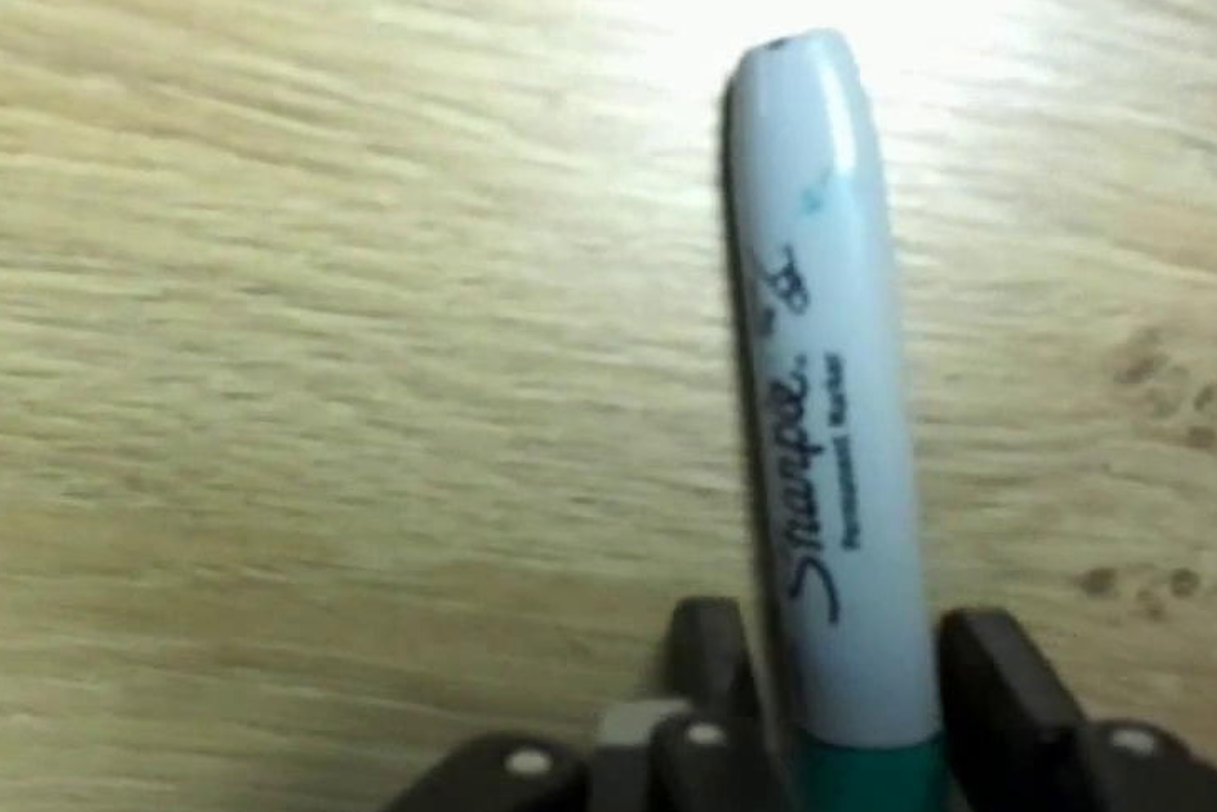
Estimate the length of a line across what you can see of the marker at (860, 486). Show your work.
Real span ~ 1.8 cm
Edge pixels: (766, 496), (912, 481)
Apparent span = sqrt((912 - 766)**2 + (496 - 481)**2) = 147 px
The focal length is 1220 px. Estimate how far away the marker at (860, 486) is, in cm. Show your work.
Depth = focal length * real span / apparent span = 1220 * 1.8 / 147 = 14.9 cm
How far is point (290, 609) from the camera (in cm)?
17.5
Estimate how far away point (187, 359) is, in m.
0.164
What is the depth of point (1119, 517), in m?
0.171
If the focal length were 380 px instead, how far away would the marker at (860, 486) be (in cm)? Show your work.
Depth = focal length * real span / apparent span = 380 * 1.8 / 147 = 4.7 cm
